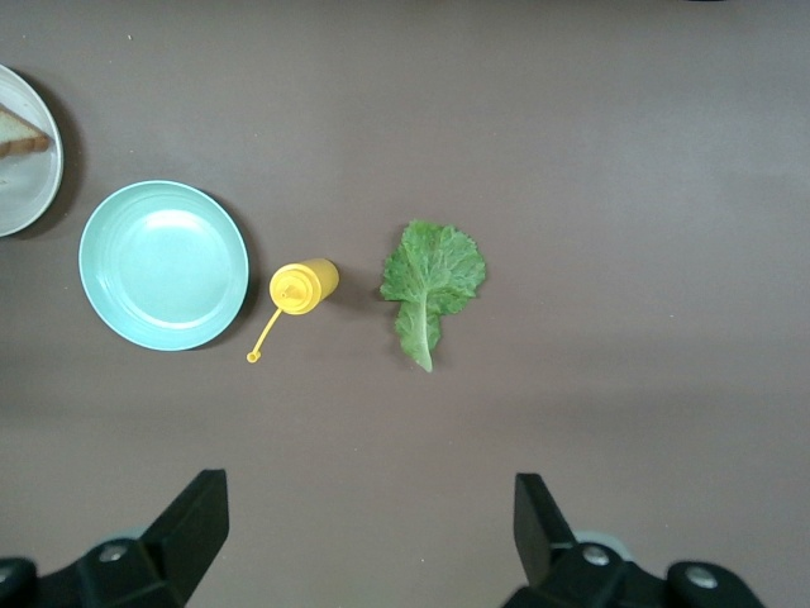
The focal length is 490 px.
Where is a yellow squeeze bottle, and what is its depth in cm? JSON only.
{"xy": [301, 284], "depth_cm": 44.3}
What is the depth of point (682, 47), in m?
0.55
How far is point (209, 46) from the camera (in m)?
0.55
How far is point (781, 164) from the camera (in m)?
0.57
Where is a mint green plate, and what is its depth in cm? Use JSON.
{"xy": [161, 250], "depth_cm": 58.2}
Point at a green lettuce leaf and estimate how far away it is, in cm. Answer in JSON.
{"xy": [434, 272], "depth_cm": 57.3}
